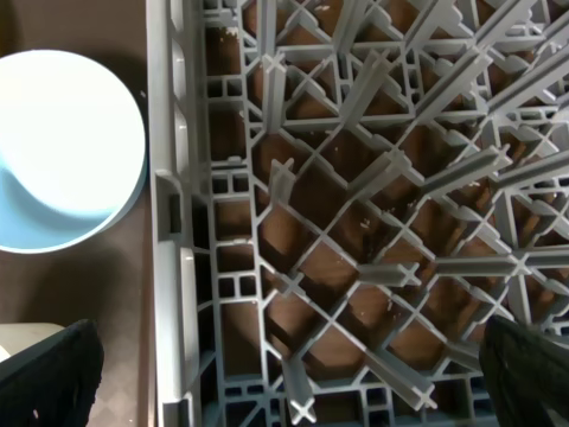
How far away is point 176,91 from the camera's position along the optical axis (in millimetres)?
190

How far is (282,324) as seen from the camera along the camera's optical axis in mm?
259

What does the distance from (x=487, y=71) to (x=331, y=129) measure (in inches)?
4.98

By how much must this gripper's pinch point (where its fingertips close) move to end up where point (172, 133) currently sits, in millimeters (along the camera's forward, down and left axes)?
(80, -71, 51)

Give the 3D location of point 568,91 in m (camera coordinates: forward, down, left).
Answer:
(0.283, -0.090, -0.211)

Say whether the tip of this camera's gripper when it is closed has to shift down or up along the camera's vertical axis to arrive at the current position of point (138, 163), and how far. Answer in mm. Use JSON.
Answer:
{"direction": "up", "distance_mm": 64}

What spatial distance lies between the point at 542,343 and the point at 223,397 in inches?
8.11

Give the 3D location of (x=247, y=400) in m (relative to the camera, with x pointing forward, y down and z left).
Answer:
(0.240, 0.117, 0.023)

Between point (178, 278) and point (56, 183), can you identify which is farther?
point (56, 183)

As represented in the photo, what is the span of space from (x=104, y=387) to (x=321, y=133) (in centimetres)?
22.1

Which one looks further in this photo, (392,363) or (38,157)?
(38,157)

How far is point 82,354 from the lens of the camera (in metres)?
0.09

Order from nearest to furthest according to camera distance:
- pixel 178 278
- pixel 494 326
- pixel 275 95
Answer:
1. pixel 494 326
2. pixel 178 278
3. pixel 275 95

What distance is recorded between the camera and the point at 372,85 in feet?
0.72

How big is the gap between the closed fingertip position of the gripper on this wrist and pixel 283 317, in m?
0.17

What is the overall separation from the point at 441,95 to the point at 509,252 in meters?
0.12

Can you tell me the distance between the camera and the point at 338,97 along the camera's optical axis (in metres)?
0.27

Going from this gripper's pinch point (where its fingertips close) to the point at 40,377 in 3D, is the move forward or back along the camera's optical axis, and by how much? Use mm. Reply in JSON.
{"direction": "back", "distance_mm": 21}

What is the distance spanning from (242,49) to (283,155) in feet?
0.27

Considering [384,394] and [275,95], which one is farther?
[384,394]

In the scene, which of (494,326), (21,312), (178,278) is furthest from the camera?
(21,312)

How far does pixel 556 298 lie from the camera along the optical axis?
26.3 cm

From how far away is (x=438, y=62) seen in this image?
0.911ft

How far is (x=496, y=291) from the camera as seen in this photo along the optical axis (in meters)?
0.26

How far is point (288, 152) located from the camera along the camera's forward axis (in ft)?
0.90

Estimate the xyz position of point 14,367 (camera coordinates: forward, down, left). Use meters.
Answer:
(0.069, 0.028, 0.049)

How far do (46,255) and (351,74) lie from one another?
0.798ft
